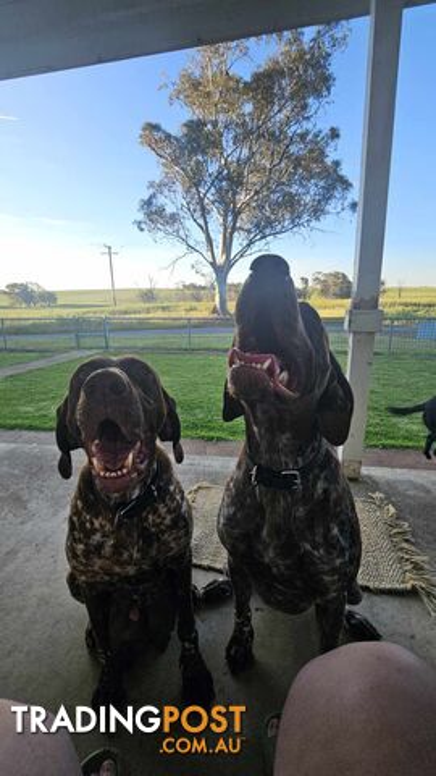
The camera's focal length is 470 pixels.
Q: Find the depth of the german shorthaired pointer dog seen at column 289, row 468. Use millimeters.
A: 766
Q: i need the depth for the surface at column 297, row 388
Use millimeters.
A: 681
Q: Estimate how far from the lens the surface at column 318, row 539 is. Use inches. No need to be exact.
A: 31
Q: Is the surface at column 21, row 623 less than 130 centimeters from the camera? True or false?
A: true
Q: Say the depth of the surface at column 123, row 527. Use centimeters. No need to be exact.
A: 79
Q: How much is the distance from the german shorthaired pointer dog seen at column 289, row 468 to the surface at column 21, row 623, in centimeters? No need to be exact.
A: 73
